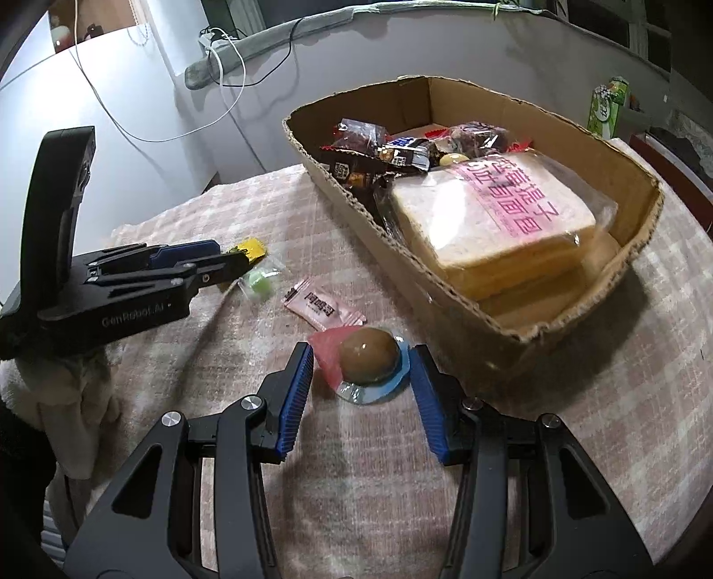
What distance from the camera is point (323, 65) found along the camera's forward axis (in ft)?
1.527

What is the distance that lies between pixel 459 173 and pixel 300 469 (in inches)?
6.75

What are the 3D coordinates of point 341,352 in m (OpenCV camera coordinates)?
(-0.007, 0.032, 0.121)

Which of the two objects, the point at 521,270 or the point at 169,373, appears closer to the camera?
the point at 521,270

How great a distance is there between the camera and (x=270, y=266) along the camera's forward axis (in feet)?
0.593

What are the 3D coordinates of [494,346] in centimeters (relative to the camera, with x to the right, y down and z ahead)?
(3.7, 1.8, 6.6)

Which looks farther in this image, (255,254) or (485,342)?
(255,254)

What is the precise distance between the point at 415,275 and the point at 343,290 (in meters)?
0.079

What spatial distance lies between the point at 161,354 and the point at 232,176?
2.194ft

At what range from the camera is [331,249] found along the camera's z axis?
0.590 feet

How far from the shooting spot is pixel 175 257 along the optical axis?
173 millimetres

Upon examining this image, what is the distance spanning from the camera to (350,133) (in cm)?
18.7

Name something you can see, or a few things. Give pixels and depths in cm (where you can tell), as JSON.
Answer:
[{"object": "cardboard box", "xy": [490, 307]}, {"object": "pink sachet", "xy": [323, 306], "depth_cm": 14.8}, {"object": "packaged brown egg", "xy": [369, 355], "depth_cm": 11.5}, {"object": "green carton", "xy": [608, 107]}, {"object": "bread loaf", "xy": [490, 223], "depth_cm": 11.0}, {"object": "small green candy", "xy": [260, 282], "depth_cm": 17.2}]

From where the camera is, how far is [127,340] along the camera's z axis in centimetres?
16.8

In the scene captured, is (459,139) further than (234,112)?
No

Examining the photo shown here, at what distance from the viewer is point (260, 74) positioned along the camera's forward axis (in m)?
0.465

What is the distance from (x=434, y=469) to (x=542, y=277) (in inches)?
4.00

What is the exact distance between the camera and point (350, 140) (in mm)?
186
